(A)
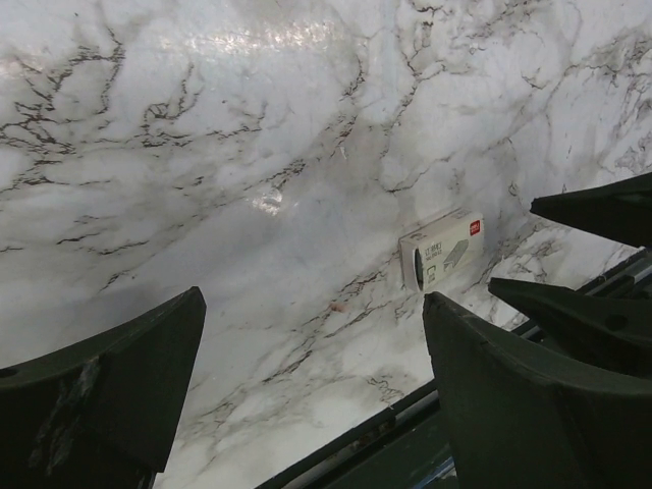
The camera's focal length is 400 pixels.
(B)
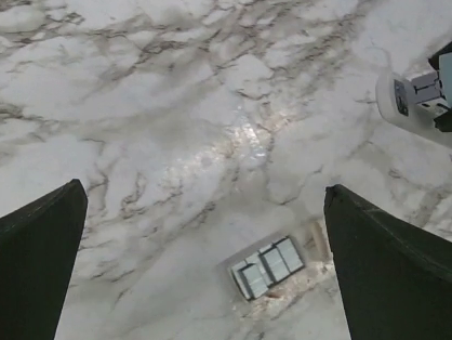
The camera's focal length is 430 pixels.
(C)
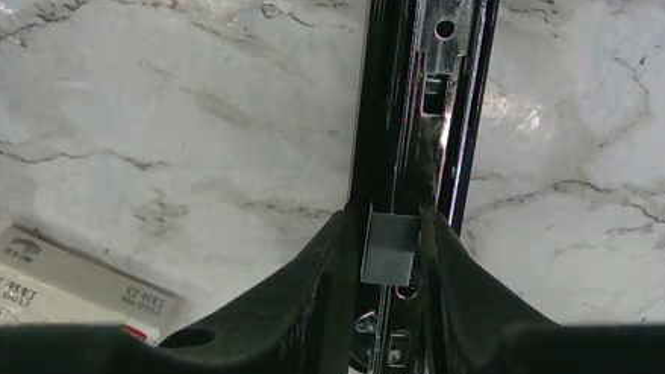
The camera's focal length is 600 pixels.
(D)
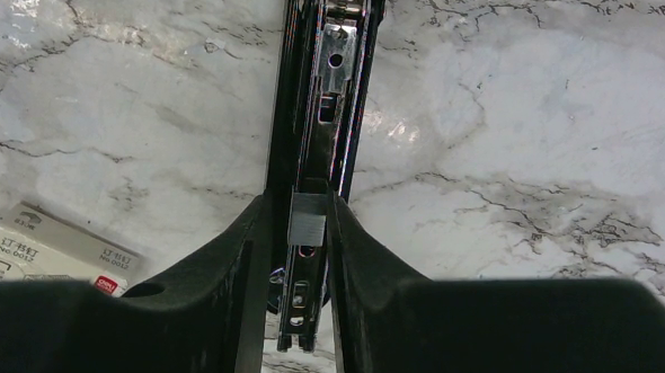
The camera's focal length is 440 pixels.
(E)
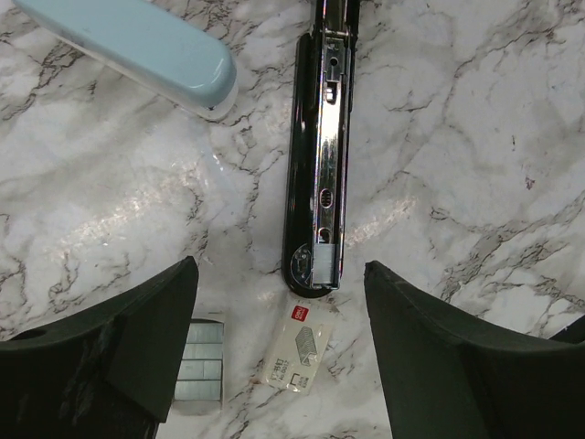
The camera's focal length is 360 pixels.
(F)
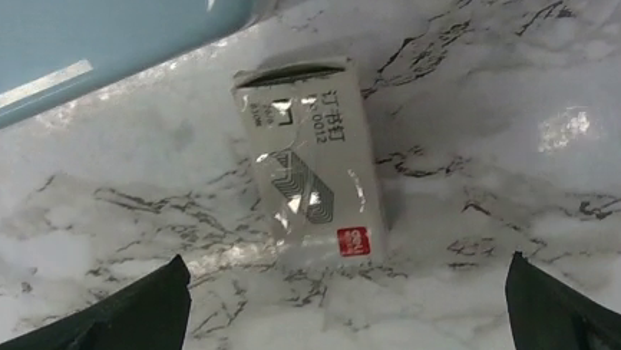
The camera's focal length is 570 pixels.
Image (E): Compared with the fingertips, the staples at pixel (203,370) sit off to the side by 48 mm left.
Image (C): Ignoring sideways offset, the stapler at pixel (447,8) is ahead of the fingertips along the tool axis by 26 mm.
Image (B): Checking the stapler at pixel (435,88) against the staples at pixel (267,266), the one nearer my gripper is the stapler.
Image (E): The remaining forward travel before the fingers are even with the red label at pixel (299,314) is 11 mm.
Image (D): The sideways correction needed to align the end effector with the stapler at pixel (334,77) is 11 mm right.
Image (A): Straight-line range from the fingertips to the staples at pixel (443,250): 108 mm.
